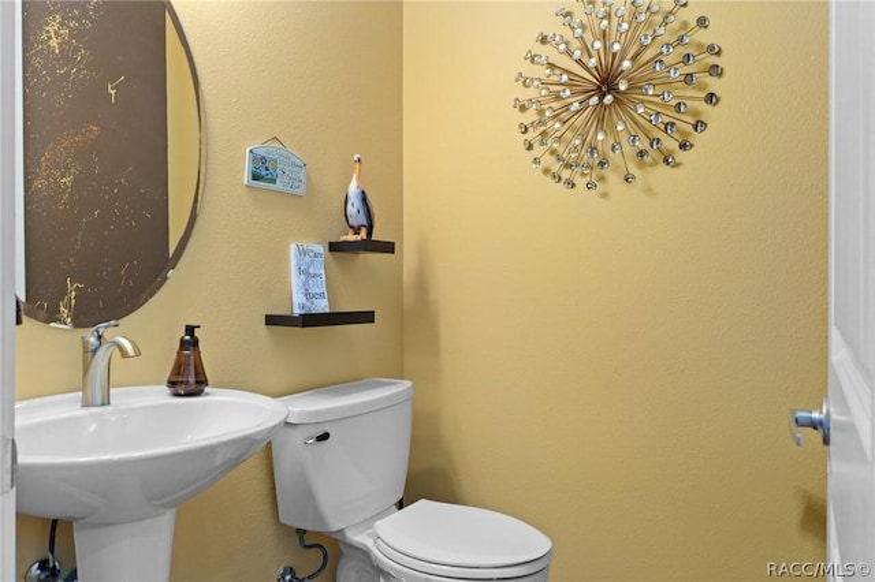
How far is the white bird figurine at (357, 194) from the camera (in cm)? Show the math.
Endpoints: (360, 154), (353, 240)
Actual size ≈ 25.1 cm
Size in the image = √((360 − 353)² + (240 − 154)²) = 86 px
Focal length ≈ 640 px
Distance from the camera = focal length × actual size / size in the image = 640 × 25.1 / 86 = 186.8 cm
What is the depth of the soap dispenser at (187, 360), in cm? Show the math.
Endpoints: (187, 324), (187, 397)
Actual size ≈ 16.0 cm
Size in the image = 397 − 324 = 73 px
Distance from the camera = focal length × actual size / size in the image = 640 × 16.0 / 73 = 140.3 cm
